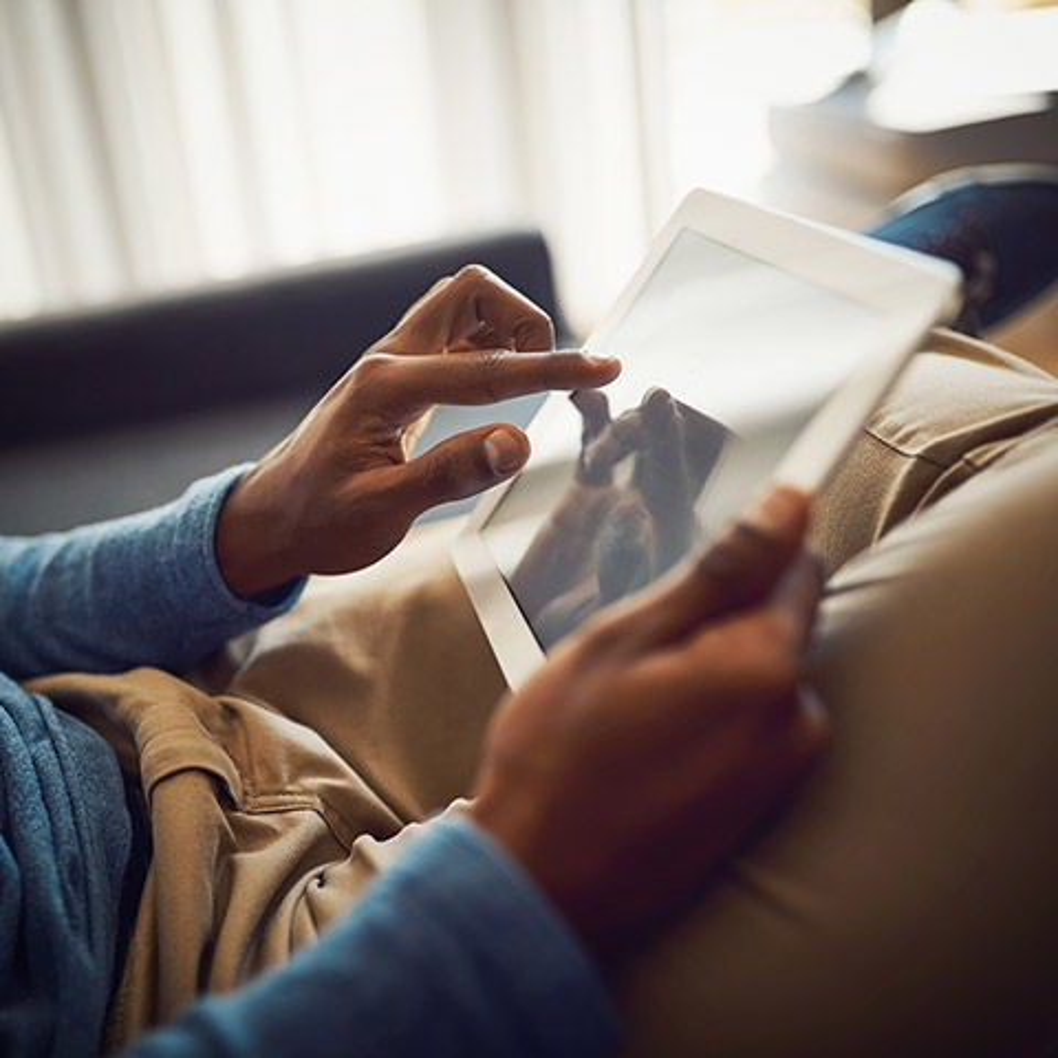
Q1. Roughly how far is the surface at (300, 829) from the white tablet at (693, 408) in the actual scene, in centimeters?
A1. Roughly 21.7 centimeters in a straight line.

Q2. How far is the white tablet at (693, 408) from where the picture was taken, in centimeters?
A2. That's 58.6 centimeters.

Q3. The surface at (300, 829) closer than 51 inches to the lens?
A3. Yes.

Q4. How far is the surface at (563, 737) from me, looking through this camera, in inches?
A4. 17.6 inches or so.

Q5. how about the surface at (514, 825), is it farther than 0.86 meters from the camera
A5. No.

